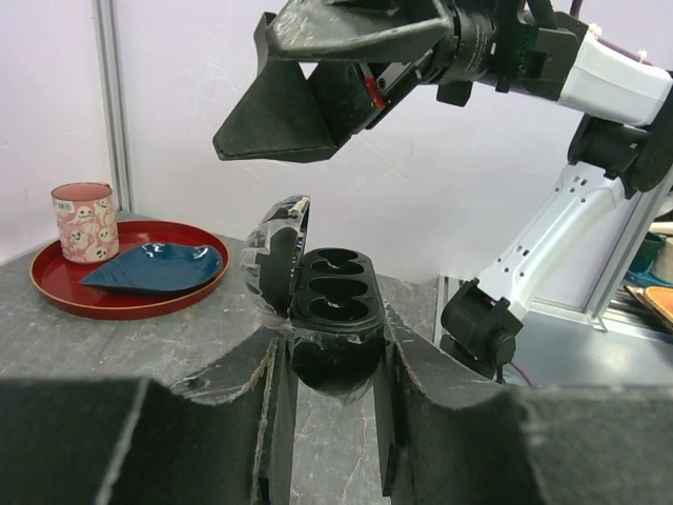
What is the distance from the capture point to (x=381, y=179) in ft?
2.571

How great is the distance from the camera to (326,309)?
120mm

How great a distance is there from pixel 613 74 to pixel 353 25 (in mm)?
323

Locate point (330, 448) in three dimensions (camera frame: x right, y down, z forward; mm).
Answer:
(-2, 34, 71)

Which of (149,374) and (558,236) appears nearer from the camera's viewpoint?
(558,236)

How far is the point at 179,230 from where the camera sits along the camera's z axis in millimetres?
823

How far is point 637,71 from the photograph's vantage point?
1.267 ft

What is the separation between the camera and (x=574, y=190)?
1.550 ft

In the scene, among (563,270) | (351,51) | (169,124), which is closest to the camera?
(351,51)

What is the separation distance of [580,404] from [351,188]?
2.573 ft

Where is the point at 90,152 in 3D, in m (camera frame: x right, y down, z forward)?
(-0.514, -0.208, 0.832)

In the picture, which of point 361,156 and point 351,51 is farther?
point 361,156

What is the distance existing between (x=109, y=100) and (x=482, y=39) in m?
0.817

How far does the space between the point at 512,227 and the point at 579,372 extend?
0.274 meters

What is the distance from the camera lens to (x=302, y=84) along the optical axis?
0.838 feet

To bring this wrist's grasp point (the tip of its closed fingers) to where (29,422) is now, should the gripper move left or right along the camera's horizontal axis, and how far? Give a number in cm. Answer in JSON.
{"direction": "left", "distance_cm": 2.3}

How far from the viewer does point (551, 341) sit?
693 mm

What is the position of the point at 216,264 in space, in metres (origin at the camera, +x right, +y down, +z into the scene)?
(-0.220, 0.018, 0.714)

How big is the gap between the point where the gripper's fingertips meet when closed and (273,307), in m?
0.036

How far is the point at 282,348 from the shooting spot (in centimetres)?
10.3

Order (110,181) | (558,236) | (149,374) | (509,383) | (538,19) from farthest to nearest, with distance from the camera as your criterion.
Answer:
(110,181), (509,383), (149,374), (558,236), (538,19)

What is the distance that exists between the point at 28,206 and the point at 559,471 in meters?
0.917

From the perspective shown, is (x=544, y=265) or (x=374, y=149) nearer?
(x=544, y=265)

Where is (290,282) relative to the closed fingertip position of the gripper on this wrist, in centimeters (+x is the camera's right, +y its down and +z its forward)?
(-1.3, -1.0, -3.0)

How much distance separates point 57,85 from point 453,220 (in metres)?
0.761

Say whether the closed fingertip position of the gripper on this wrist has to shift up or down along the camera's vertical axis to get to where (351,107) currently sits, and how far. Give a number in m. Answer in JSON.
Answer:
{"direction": "up", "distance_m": 0.104}

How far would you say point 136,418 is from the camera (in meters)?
0.032
